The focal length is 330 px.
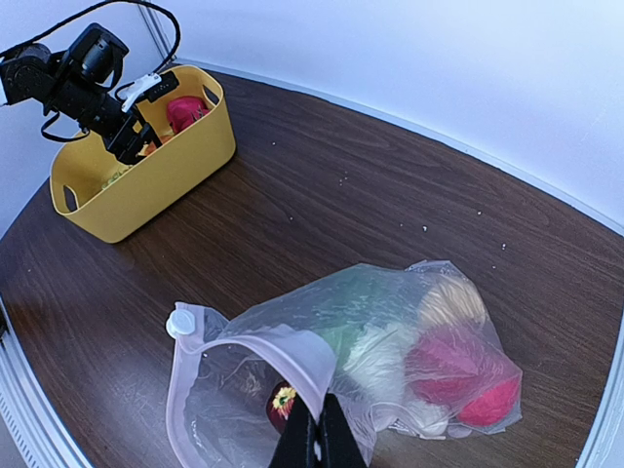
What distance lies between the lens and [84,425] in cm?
32.9

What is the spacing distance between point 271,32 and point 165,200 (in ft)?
1.205

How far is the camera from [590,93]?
0.963 feet

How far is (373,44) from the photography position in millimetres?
452

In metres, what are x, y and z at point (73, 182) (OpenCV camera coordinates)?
(-0.435, -0.088, 0.476)

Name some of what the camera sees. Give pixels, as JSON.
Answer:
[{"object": "zipper", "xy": [255, 343]}]

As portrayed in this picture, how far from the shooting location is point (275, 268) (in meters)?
0.420

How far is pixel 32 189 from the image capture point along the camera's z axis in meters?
0.592

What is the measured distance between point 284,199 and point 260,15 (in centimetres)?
36.6

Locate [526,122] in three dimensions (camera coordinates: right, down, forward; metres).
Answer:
(0.303, -0.158, 0.392)

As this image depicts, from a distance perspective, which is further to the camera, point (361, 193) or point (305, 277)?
point (361, 193)

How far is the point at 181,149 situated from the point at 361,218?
266mm

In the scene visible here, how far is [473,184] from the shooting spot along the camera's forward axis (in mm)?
448

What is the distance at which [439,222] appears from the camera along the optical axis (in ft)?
1.393

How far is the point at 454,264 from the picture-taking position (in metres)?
0.392

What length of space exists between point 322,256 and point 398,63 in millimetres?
317

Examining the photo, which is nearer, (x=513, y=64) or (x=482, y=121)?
(x=513, y=64)
